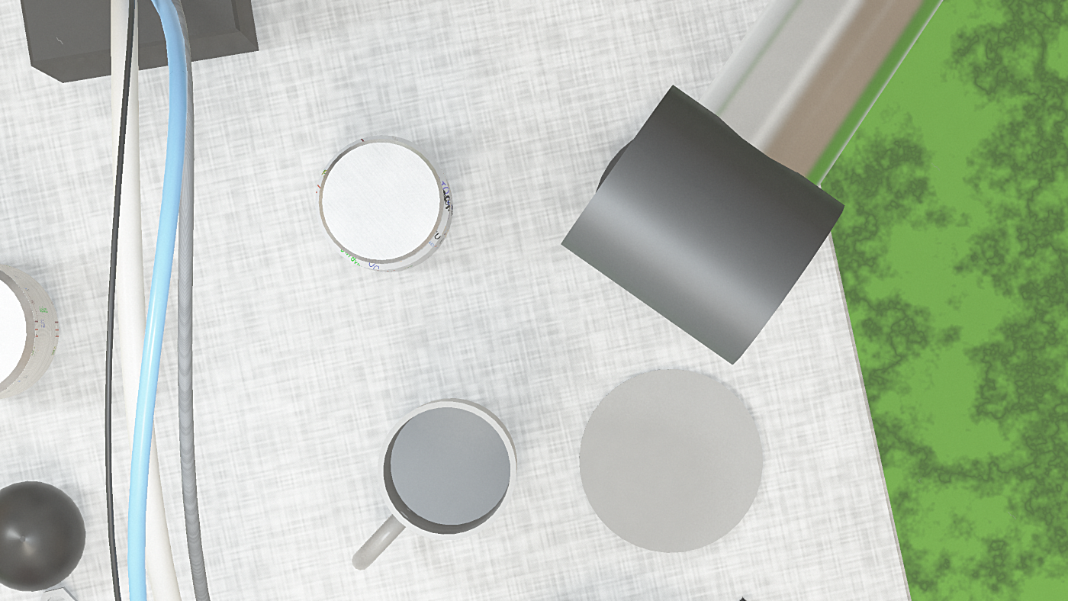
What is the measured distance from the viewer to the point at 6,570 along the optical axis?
2.075 meters

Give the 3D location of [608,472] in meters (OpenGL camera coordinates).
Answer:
(0.040, -0.093, -2.123)

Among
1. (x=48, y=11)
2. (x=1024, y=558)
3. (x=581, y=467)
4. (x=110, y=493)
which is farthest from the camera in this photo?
(x=1024, y=558)

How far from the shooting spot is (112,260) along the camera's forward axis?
1.820 meters

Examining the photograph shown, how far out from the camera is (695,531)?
2.123 meters

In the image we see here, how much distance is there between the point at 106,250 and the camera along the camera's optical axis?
6.982 feet

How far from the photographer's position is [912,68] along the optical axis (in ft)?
9.391

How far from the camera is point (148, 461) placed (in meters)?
1.818

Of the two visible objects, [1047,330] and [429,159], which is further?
[1047,330]

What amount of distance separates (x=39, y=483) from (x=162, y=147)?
195 mm

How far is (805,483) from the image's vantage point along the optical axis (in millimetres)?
2127

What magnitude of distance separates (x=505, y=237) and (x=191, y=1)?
0.240 m

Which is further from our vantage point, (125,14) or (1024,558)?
(1024,558)

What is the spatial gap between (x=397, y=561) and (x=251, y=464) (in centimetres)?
9.5

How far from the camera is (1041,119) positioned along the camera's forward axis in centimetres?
286.2

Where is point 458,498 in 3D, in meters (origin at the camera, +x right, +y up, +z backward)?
(-0.041, -0.107, -2.123)

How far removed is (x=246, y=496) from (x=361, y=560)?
11.0 centimetres
